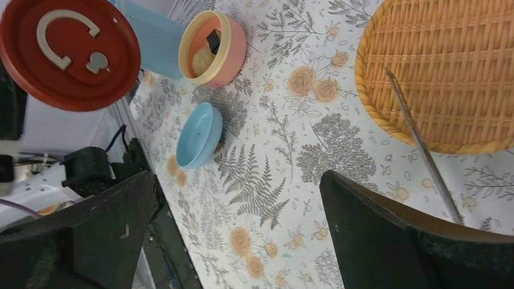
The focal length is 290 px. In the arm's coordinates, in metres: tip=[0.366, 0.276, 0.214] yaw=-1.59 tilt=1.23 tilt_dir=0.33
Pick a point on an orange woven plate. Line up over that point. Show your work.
Orange woven plate: pixel (444, 31)
Where the gripper would land: (380, 187)
Error right in the picture ≈ 0.074 m
Error up in the picture ≈ 0.138 m
Picture right, in the arm's axes = (cos(yaw), sin(yaw)) = (cos(-1.59), sin(-1.59)) = (-0.019, -1.000)
Picture up, in the arm's axes = (-sin(yaw), cos(yaw)) = (1.000, -0.019)
Move = error right × picture right + error up × picture up = 0.074 × (-0.019, -1.000) + 0.138 × (1.000, -0.019) = (0.137, -0.077) m
Target = tip + move = (0.366, 0.276) + (0.137, -0.077) = (0.503, 0.199) m
Length of the move = √(0.137² + (-0.077)²) = 0.157 m
Lined up to begin with (within 0.02 m)? 0.157 ≥ 0.02, so no
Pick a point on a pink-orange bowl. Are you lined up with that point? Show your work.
Pink-orange bowl: pixel (209, 21)
Where the gripper would land: (380, 187)
Error right in the picture ≈ -0.226 m
Error up in the picture ≈ 0.276 m
Picture right, in the arm's axes = (cos(yaw), sin(yaw)) = (cos(-1.59), sin(-1.59)) = (-0.019, -1.000)
Picture up, in the arm's axes = (-sin(yaw), cos(yaw)) = (1.000, -0.019)
Move = error right × picture right + error up × picture up = -0.226 × (-0.019, -1.000) + 0.276 × (1.000, -0.019) = (0.280, 0.221) m
Target = tip + move = (0.366, 0.276) + (0.280, 0.221) = (0.646, 0.497) m
Length of the move = √(0.280² + 0.221²) = 0.357 m
Lined up (within 0.02 m)? 0.357 ≥ 0.02, so no
